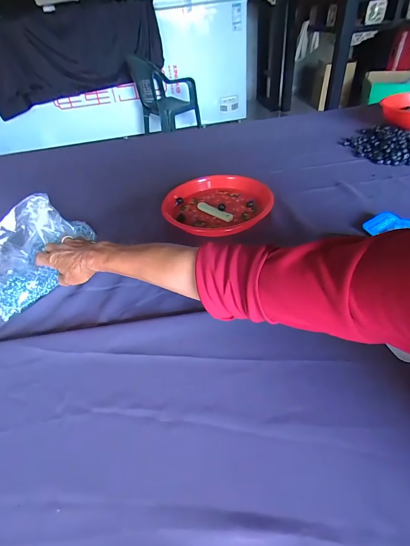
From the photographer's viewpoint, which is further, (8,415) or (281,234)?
(281,234)

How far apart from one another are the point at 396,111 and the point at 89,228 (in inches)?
38.28

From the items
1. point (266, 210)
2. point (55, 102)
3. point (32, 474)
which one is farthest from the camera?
point (55, 102)

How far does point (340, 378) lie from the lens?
1.102 ft

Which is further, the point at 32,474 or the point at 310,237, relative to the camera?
the point at 310,237

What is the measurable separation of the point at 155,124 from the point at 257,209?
2089 mm

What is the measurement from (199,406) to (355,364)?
19.1 cm

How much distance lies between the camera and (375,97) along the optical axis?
7.467 feet

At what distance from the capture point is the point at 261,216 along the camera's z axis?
586 millimetres

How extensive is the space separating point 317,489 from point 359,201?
1.862 ft

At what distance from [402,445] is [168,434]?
232 millimetres

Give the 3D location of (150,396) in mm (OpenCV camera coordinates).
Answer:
(-63, 145, 341)

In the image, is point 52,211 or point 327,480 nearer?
point 327,480

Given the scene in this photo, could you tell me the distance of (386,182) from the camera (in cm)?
68.0

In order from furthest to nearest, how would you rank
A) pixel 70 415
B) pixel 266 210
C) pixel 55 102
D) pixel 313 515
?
pixel 55 102 > pixel 266 210 > pixel 70 415 > pixel 313 515

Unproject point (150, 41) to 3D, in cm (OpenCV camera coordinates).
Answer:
(-33.7, -142.8, 178.7)

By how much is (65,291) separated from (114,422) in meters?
0.27

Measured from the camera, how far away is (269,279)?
11.00 inches

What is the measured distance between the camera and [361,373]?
1.102 feet

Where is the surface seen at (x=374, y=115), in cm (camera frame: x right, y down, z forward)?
(54.4, -50.5, 92.9)

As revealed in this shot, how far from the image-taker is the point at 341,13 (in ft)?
6.04

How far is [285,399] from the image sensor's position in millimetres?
328

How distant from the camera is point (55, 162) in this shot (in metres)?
1.09
